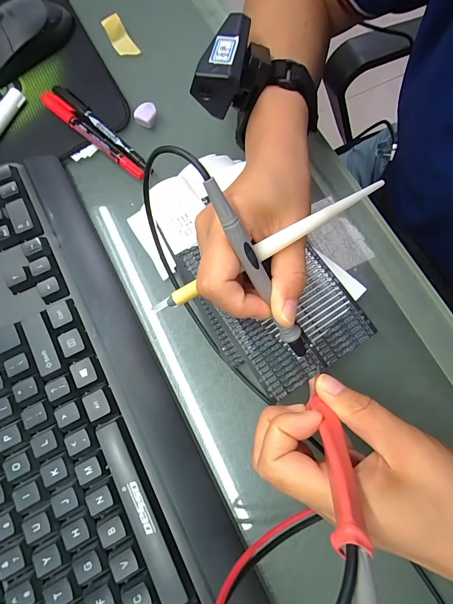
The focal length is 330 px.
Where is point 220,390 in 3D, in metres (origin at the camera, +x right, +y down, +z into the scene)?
(-0.004, 0.068, 0.254)

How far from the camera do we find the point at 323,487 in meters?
0.153

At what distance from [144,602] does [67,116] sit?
0.387 m

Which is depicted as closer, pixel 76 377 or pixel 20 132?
pixel 76 377

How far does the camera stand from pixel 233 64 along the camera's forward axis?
0.221m

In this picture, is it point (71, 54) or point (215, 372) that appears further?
point (71, 54)

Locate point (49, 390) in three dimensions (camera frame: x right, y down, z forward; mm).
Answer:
(-122, 61, 227)

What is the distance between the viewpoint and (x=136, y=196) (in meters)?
0.301

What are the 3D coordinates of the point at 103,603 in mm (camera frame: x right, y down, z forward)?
(-71, 175, 191)

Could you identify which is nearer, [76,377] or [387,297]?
[76,377]

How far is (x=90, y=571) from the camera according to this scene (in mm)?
196

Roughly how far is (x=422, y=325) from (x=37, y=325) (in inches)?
11.45

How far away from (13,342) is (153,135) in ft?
0.748

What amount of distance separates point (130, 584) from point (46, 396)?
126mm

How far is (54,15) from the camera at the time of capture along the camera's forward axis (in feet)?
1.146

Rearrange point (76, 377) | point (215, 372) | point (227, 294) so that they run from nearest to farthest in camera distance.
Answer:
1. point (227, 294)
2. point (76, 377)
3. point (215, 372)

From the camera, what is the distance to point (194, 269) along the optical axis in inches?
10.14

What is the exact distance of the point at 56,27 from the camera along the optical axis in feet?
1.151

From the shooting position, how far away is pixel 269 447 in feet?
0.548

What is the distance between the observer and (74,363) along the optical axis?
233 mm

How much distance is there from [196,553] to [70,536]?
77 millimetres

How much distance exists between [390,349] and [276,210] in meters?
0.143

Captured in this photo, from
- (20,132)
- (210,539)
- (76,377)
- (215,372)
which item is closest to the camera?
(210,539)
